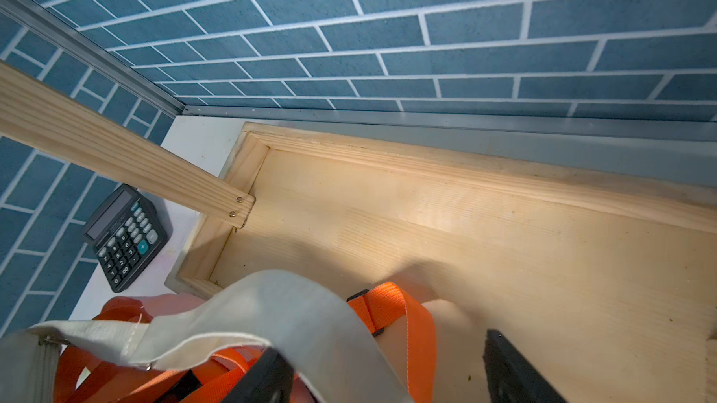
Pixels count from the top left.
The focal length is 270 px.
- Would the strap at (387, 302) remain out ahead of the end effector after it moves 0.2 meters forward?
- No.
- How far does the strap at (387, 302) sit to either side of the jaws?
- Right by 0.004 meters.
